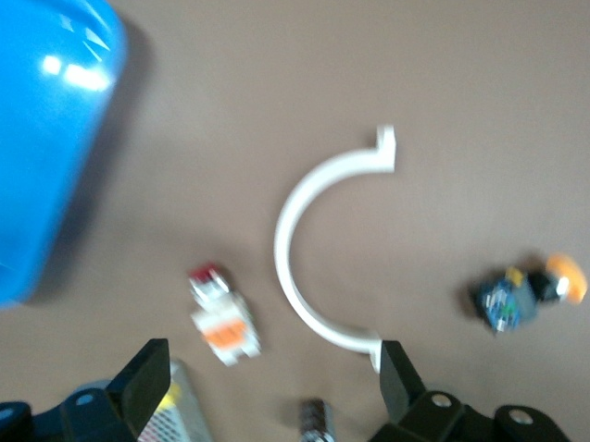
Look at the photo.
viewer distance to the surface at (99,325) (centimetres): 31.6
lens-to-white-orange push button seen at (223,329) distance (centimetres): 28.4
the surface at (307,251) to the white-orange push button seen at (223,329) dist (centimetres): 9.3
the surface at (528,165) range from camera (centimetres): 29.3
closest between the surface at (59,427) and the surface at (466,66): surface at (59,427)
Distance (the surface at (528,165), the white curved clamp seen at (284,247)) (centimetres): 21.2
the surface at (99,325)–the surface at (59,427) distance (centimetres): 24.6
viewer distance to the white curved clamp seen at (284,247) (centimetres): 28.2
